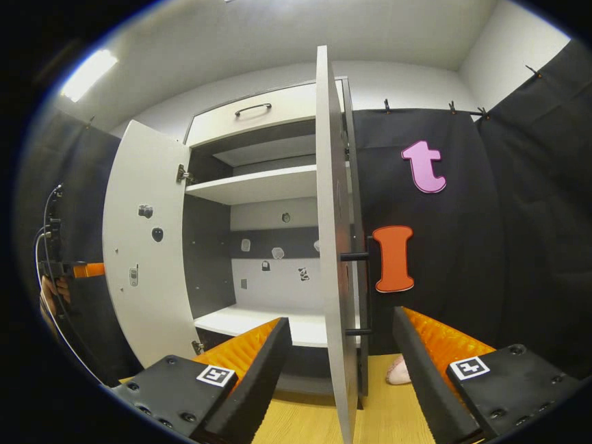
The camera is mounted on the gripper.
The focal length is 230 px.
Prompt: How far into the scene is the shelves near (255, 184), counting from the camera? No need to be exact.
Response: 57 centimeters

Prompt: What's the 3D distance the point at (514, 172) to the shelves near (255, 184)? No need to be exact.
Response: 103 centimeters

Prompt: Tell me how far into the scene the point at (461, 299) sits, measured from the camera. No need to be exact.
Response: 66 centimeters

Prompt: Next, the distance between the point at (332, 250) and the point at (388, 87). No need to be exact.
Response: 200 centimeters

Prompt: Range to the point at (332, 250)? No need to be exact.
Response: 18 centimeters

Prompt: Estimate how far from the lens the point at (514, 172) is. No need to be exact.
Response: 56 centimeters

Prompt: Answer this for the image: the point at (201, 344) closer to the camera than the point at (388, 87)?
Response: Yes

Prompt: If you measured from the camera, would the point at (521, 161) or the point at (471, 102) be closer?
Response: The point at (521, 161)

